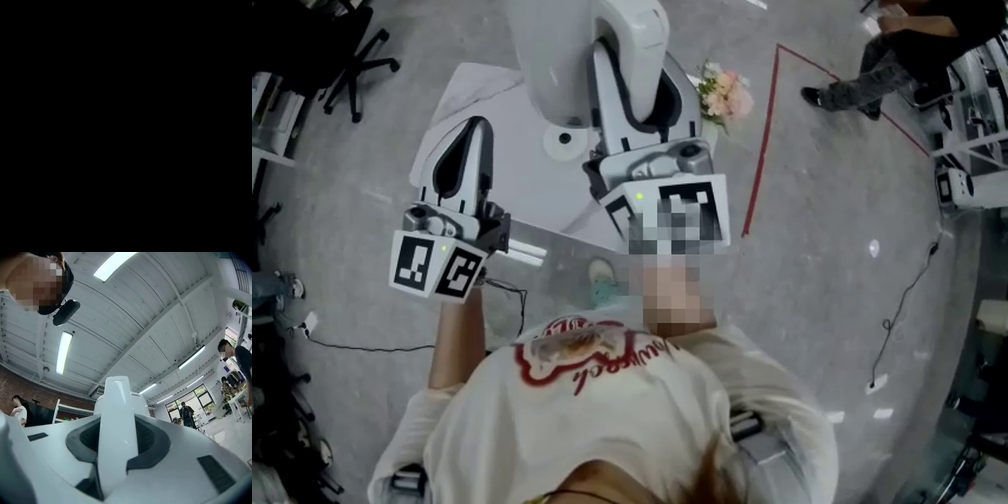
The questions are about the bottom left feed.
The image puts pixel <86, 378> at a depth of 2.55 m.
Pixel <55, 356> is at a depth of 1.62 m.
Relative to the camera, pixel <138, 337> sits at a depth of 1.62 m.
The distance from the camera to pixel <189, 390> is 4.94 m.
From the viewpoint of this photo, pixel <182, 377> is 3.62 m away.
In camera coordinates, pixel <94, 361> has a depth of 2.07 m.
